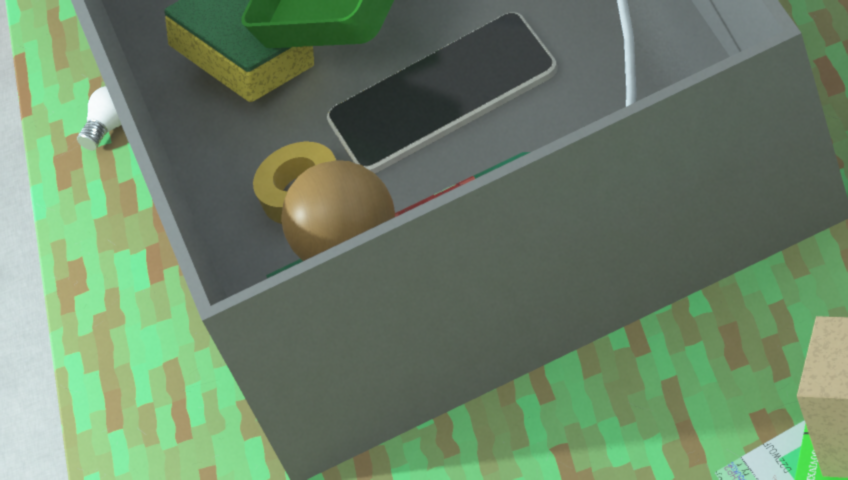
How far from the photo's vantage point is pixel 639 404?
5.803ft

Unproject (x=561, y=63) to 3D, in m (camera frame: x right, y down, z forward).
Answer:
(0.097, -0.124, 1.988)

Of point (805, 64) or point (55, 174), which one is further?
point (55, 174)

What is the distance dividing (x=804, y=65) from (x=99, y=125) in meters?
0.584

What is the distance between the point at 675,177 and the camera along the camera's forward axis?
1742 mm

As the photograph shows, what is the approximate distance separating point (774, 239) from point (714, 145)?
10.4 cm

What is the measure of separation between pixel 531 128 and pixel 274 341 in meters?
0.319

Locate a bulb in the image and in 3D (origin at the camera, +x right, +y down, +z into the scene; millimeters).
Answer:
(98,119), at (-238, -88, 2063)

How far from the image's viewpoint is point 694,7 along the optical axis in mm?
1985

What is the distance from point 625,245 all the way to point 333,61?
376mm

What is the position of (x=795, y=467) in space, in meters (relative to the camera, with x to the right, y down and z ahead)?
(0.222, 0.136, 1.683)

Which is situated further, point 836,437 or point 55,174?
point 55,174

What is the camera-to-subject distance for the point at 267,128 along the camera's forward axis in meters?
2.034

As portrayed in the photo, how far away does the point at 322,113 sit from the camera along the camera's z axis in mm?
2027

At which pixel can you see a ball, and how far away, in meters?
(333,206), 1.756 meters

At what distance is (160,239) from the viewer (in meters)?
1.995

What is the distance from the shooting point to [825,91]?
6.228 ft

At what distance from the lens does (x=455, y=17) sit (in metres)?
2.052

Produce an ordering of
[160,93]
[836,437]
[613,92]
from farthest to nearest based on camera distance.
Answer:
[160,93], [613,92], [836,437]
